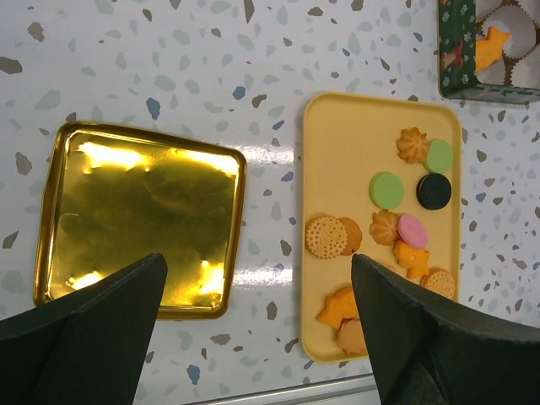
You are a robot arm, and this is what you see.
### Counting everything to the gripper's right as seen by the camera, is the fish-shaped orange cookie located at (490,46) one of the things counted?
Yes.

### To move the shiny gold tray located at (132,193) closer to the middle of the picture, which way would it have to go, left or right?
Right.

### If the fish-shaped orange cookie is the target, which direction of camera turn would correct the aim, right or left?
Right.

